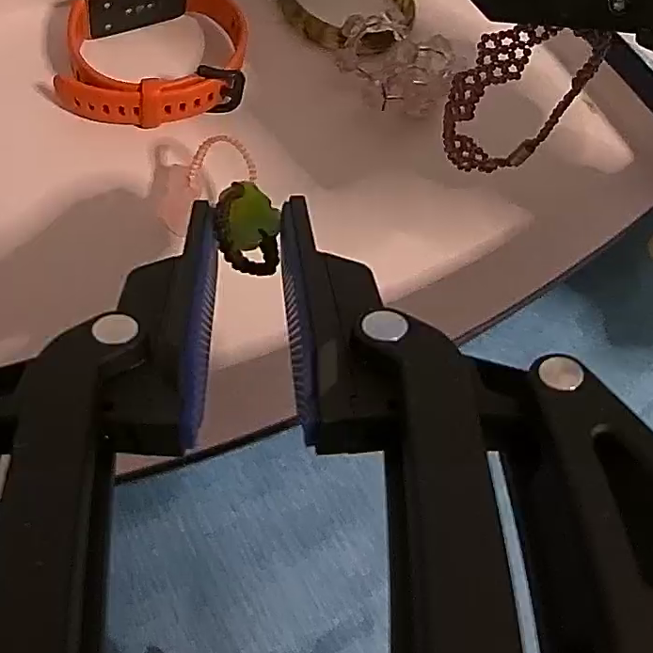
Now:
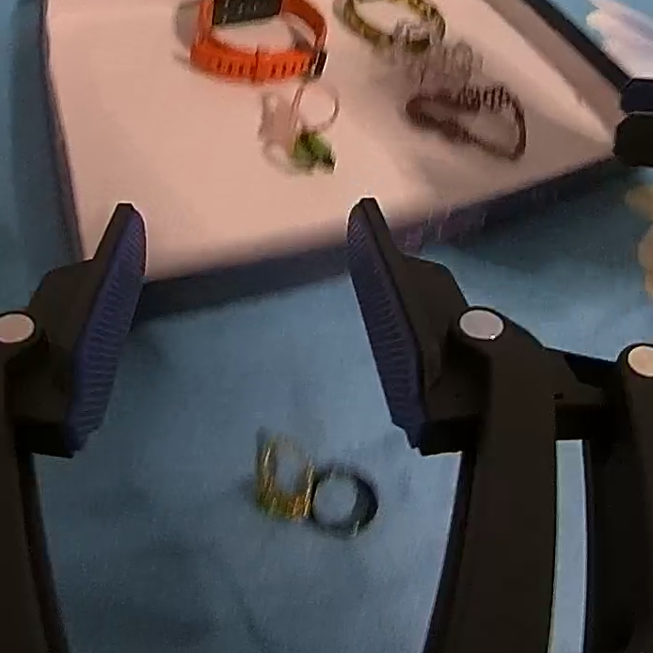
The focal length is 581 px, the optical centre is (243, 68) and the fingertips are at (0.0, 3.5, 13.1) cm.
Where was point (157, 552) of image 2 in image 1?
out of view
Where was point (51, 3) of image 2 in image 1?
out of view
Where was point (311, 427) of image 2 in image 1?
[220, 640]
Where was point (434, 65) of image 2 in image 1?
[400, 74]
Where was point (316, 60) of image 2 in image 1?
[231, 87]
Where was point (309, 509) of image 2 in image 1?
out of view
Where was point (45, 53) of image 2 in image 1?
out of view
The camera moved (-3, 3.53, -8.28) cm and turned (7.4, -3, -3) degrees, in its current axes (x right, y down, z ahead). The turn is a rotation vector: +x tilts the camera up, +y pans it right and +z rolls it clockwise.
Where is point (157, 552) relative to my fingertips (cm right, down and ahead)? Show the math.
In image 1: out of view, so can't triangulate
Estimated depth ≈ 11.3 cm
Right of the camera ≈ -2.3 cm
Down from the camera ≈ 12.9 cm
Offset = (right, down, depth) - fingertips = (-2.3, 12.9, 11.3) - (0.0, 3.5, 13.1) = (-2.3, 9.4, -1.8) cm
Between the fingers? no
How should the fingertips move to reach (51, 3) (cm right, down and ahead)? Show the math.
In image 1: out of view, so can't triangulate
Estimated depth ≈ 28.7 cm
Right of the camera ≈ -9.9 cm
Down from the camera ≈ -3.4 cm
Offset = (right, down, depth) - fingertips = (-9.9, -3.4, 28.7) - (0.0, 3.5, 13.1) = (-9.9, -6.9, 15.6) cm
Between the fingers? no
